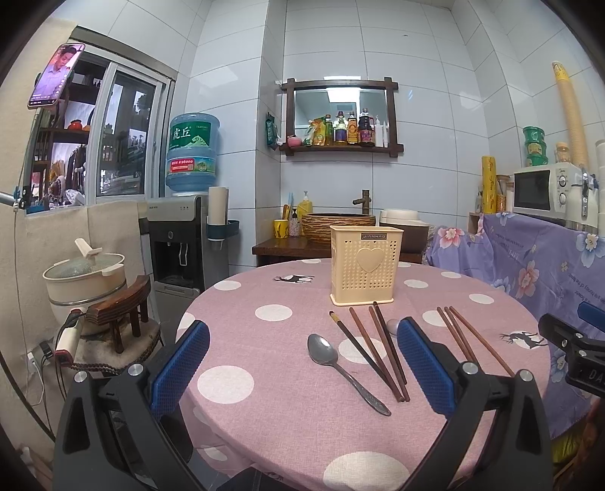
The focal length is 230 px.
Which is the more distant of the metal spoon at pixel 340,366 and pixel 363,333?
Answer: Pixel 363,333
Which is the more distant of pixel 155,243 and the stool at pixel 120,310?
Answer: Pixel 155,243
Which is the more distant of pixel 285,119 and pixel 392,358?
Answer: Pixel 285,119
